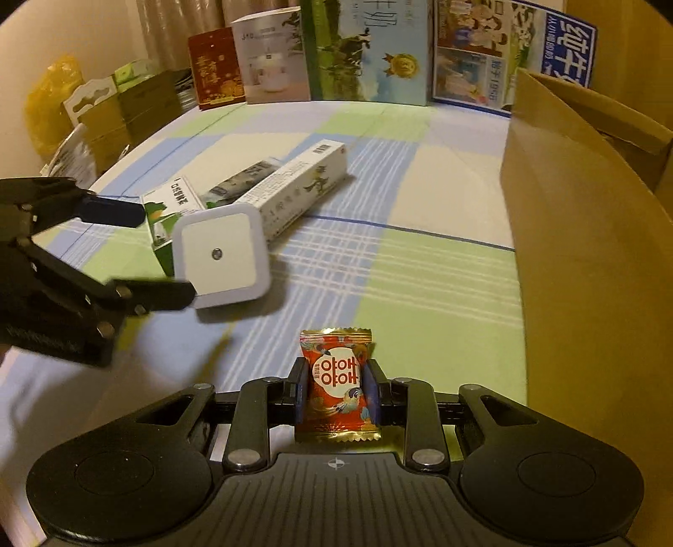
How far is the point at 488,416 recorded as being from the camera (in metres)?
0.070

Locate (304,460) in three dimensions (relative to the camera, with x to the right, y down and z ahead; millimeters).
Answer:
(-6, 34, 58)

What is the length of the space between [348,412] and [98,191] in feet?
1.674

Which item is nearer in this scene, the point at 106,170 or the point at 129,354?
the point at 129,354

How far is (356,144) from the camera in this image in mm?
360

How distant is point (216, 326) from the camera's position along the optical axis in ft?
0.666

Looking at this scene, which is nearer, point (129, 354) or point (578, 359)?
point (578, 359)

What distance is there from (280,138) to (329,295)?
0.938 feet

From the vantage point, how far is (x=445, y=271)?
22.0 centimetres

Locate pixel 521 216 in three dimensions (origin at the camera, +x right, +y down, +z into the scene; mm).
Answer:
(145, -59, 210)

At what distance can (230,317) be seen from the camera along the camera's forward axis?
0.208 m

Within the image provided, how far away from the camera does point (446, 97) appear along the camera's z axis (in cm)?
45.0

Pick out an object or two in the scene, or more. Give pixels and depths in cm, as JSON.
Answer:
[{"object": "table", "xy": [438, 290], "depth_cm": 20.9}, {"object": "red snack packet", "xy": [337, 385], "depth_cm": 13.5}, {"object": "cardboard box", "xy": [589, 236], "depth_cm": 10.1}]

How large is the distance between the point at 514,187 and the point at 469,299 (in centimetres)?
12.1

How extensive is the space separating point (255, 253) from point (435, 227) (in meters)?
0.149

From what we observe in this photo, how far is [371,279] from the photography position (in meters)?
0.221

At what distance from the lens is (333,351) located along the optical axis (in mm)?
147

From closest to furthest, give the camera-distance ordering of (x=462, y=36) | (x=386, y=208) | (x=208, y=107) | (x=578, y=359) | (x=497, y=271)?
(x=578, y=359) → (x=497, y=271) → (x=386, y=208) → (x=462, y=36) → (x=208, y=107)
